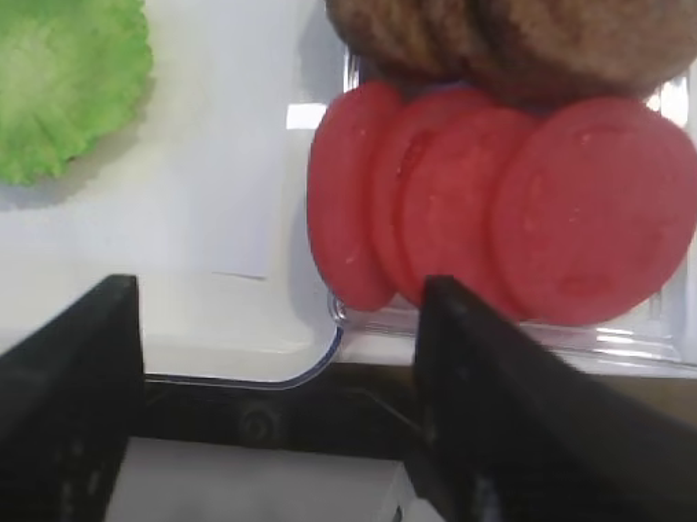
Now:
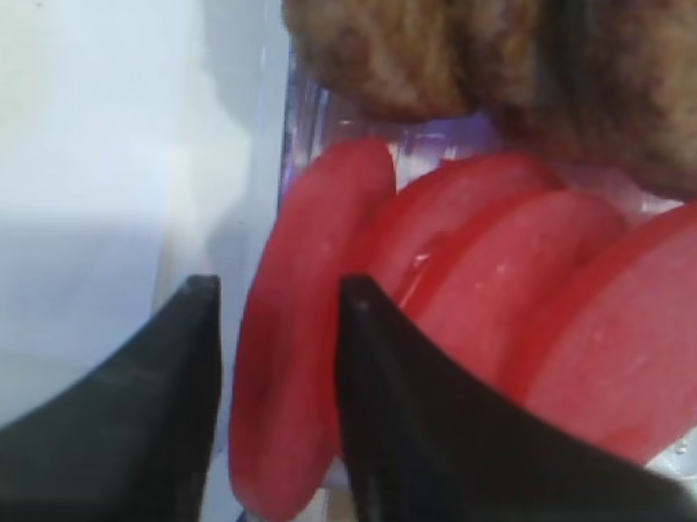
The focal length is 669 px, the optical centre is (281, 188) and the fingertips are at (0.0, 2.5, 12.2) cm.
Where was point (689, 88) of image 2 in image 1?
[529, 14]
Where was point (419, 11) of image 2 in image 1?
[401, 11]
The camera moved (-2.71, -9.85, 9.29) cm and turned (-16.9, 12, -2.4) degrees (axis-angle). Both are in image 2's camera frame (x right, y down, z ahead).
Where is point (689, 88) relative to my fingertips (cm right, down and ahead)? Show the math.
In image 1: (529, 14)
Lens distortion: small
With the camera's turn undone = (529, 14) rotated by (16.9, -12, 2.4) degrees = (411, -195)
Shift in y = -195 - 88 = -283 px
Pixels from centre = -195 - 188 = -383 px
Depth = (focal length · move down - pixels from centre · move ahead) / shift = (669 · (-9.85) - (-383) · 9.29) / (-283) = (-6589.65 - (-3558.07)) / (-283) = -3031.58 / (-283) = 10.7 cm
Right of the camera = (x - centre x) · depth / focal length = (689 - 281) · 10.7 / 669 = 6.5 cm
Down from the camera = (y - centre y) · depth / focal length = (88 - 188) · 10.7 / 669 = -1.6 cm
Offset = (right, down, depth) - fingertips = (6.5, -1.6, 10.7) - (0.0, 2.5, 12.2) = (6.5, -4.1, -1.5) cm
Between the fingers? no
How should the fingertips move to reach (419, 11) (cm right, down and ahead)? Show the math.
In image 1: (401, 11)
Lens distortion: small
With the camera's turn undone = (401, 11) rotated by (16.9, -12, 2.4) degrees = (278, -217)
Shift in y = -217 - 11 = -228 px
Pixels from centre = -217 - 188 = -405 px
Depth = (focal length · move down - pixels from centre · move ahead) / shift = (669 · (-9.85) - (-405) · 9.29) / (-228) = (-6589.65 - (-3762.45)) / (-228) = -2827.2 / (-228) = 12.4 cm
Right of the camera = (x - centre x) · depth / focal length = (419 - 281) · 12.4 / 669 = 2.6 cm
Down from the camera = (y - centre y) · depth / focal length = (11 - 188) · 12.4 / 669 = -3.3 cm
Offset = (right, down, depth) - fingertips = (2.6, -3.3, 12.4) - (0.0, 2.5, 12.2) = (2.6, -5.8, 0.2) cm
Between the fingers? no
